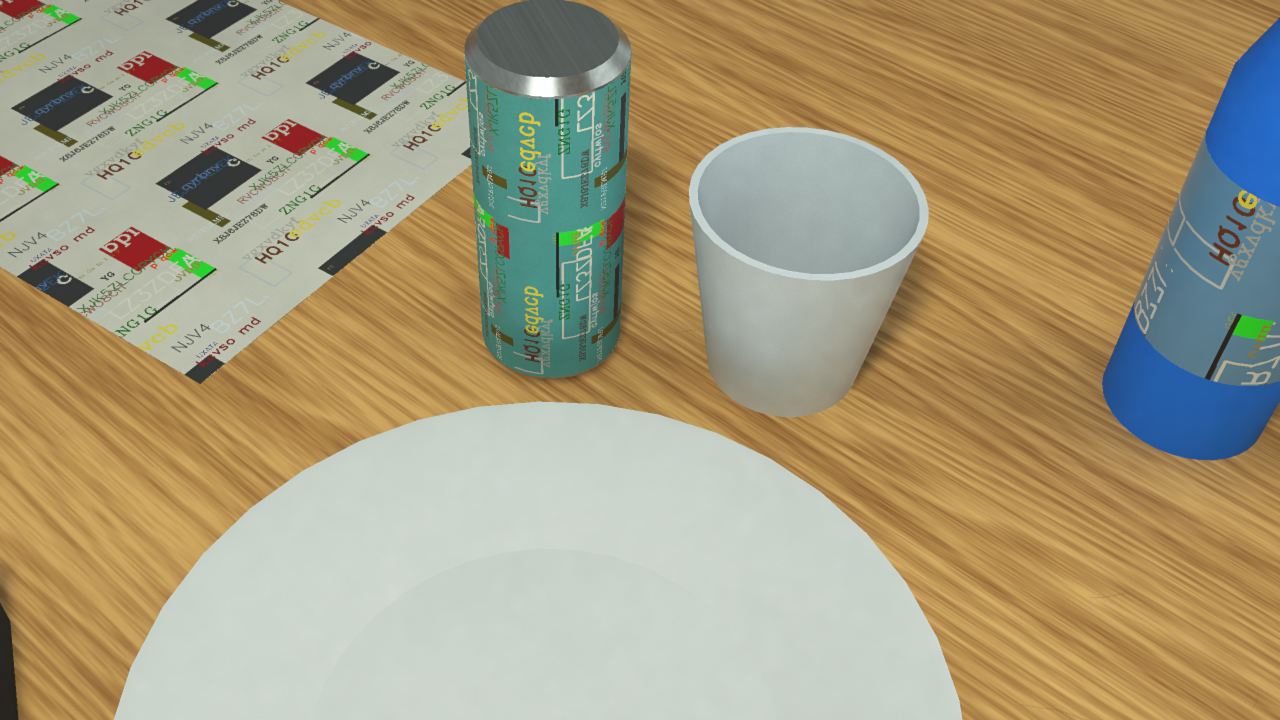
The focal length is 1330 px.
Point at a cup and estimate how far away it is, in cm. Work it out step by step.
Position in the image: (802, 227)
Opposite edges: (720, 388), (842, 134)
Span in pixels = sqrt((842 - 720)^2 + (388 - 134)^2) = 282 px
Actual span ≈ 10.3 cm
Depth = focal length * actual span / span in pixels = 1330 * 10.3 / 282 = 48.6 cm
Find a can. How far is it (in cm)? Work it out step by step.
Position in the image: (549, 182)
Opposite edges: (473, 189), (625, 189)
Span in pixels = 625 - 473 = 152 px
Actual span ≈ 5.1 cm
Depth = focal length * actual span / span in pixels = 1330 * 5.1 / 152 = 44.6 cm
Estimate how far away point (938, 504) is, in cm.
46.8
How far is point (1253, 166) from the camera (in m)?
0.406
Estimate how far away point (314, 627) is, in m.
0.415
